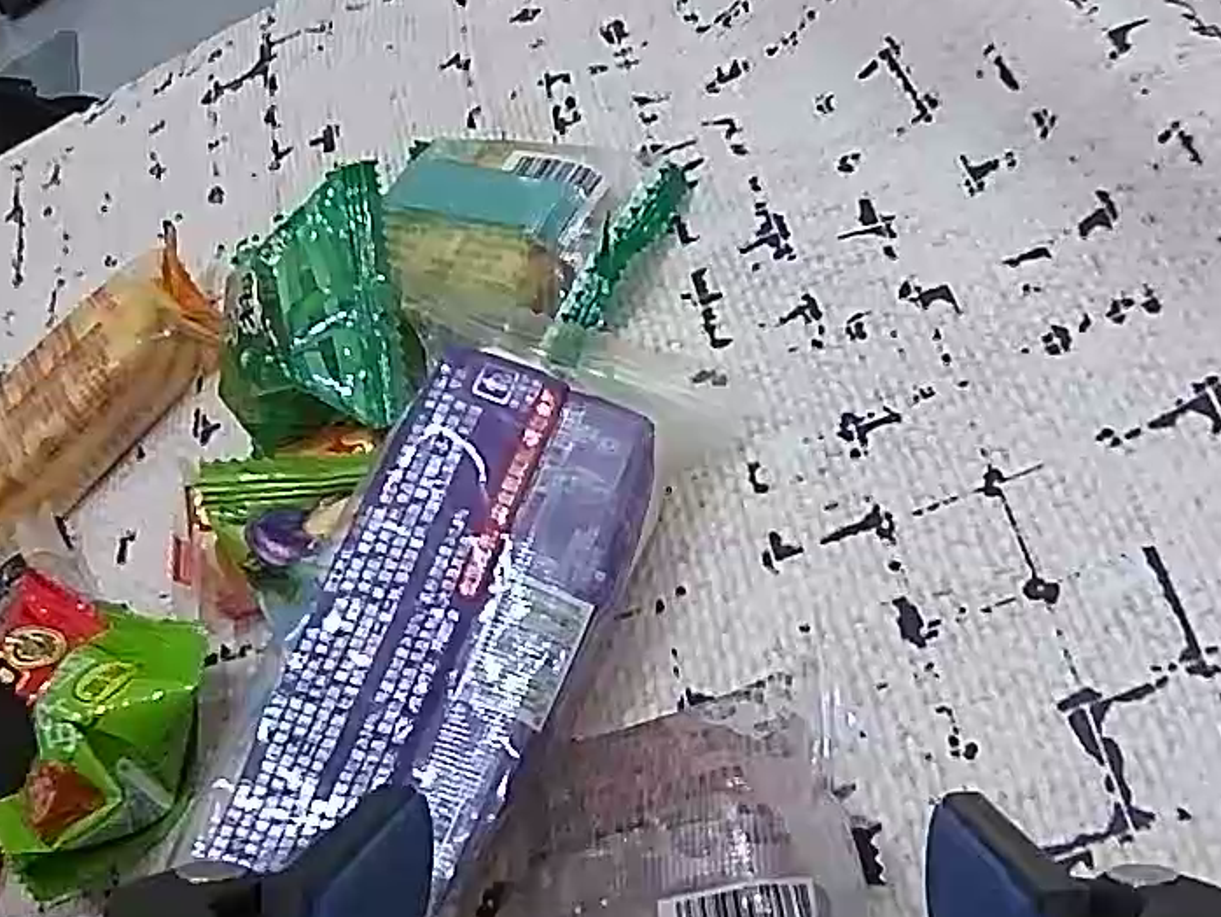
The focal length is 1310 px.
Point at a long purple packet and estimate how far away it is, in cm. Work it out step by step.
Location: (452, 643)
Edge pixels: (322, 580), (557, 703)
Apparent size = √((557 - 322)² + (703 - 580)²) = 265 px
Real size ≈ 4.1 cm
Depth = focal length · real size / apparent size = 1310 · 4.1 / 265 = 20.3 cm
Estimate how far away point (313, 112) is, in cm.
33.6
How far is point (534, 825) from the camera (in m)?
0.19
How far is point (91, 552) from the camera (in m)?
0.28
